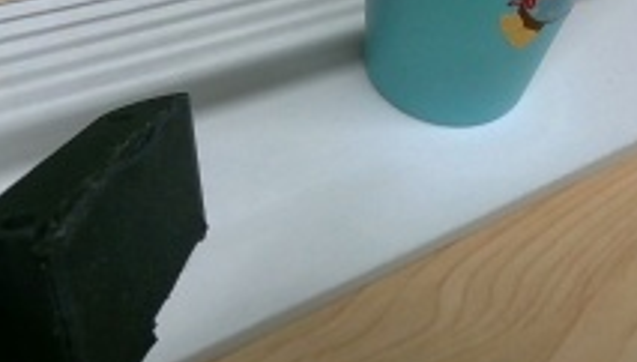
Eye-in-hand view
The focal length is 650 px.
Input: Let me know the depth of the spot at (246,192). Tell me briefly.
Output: 0.204 metres, roughly.
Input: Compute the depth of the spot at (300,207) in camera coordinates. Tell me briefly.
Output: Looks like 0.202 metres.
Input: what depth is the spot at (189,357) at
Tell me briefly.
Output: 0.178 metres, roughly.
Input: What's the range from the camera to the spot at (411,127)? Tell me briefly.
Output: About 0.223 metres from the camera.
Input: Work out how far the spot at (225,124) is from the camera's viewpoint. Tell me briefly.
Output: I'd say 0.219 metres.
